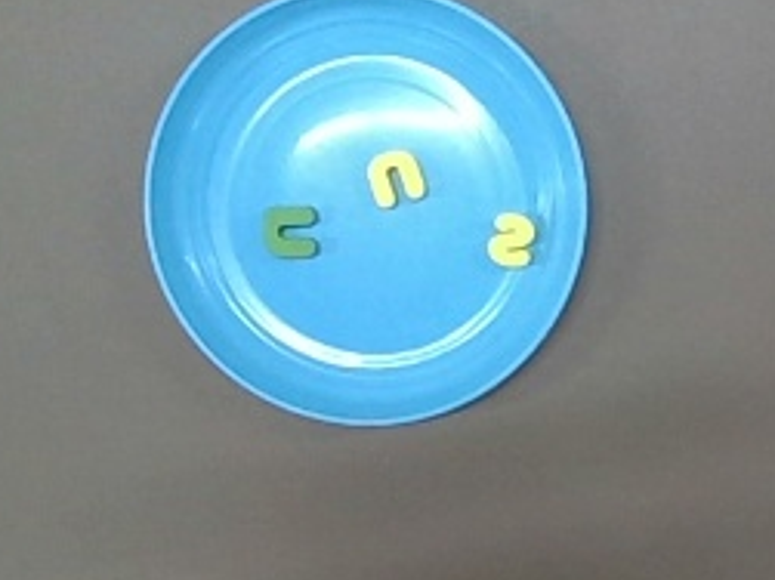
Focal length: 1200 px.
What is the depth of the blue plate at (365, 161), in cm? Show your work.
True size ~ 19.7 cm
Edge pixels: (146, 203), (585, 203)
Size in pixels = 585 - 146 = 439 px
Depth = focal length * true size / size in pixels = 1200 * 19.7 / 439 = 53.8 cm
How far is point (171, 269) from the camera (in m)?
0.538
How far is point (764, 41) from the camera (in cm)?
55.1
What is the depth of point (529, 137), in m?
0.542
